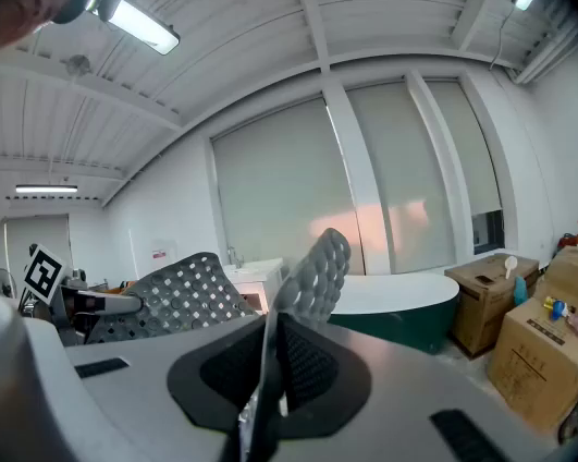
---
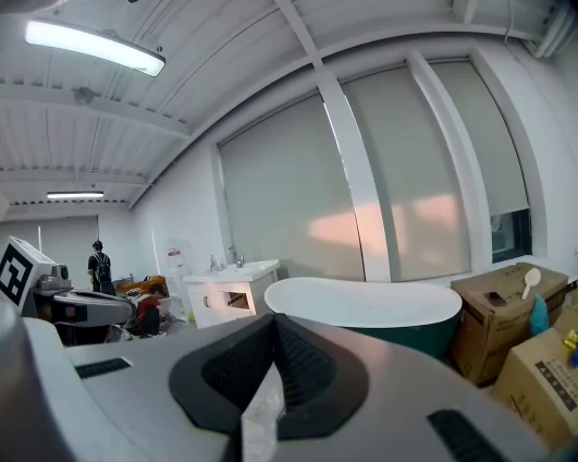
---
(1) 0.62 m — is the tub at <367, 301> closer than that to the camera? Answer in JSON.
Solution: {"answer": false}
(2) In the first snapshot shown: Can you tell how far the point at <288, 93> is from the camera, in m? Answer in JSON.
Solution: {"answer_m": 1.56}
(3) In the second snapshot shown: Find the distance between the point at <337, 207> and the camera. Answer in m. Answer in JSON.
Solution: {"answer_m": 1.54}
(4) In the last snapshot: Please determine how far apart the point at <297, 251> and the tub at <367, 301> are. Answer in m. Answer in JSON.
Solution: {"answer_m": 0.85}
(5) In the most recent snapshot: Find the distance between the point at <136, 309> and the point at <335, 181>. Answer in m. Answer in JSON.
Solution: {"answer_m": 2.77}
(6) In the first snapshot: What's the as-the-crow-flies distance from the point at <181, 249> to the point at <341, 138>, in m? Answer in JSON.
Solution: {"answer_m": 2.42}
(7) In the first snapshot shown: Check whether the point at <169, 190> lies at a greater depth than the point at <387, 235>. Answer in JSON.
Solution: {"answer": true}
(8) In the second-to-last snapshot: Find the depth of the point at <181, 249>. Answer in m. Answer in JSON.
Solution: {"answer_m": 2.05}
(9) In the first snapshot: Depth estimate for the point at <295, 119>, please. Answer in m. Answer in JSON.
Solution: {"answer_m": 1.71}
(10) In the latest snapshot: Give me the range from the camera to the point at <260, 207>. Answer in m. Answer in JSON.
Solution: {"answer_m": 1.91}
